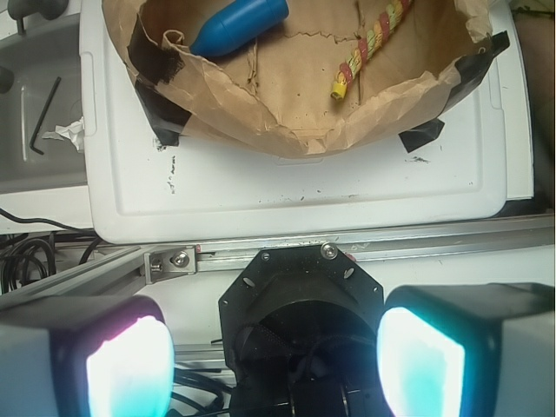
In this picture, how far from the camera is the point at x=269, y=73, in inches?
It's about 10.2 in away.
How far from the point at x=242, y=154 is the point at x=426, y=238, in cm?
About 19.3 cm apart.
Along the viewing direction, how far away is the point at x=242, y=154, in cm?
Approximately 27.1 cm.
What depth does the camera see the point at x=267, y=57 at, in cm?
It's about 25.8 cm away.
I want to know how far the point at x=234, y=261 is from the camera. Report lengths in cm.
27.4 cm from the camera.
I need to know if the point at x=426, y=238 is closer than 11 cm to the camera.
No.
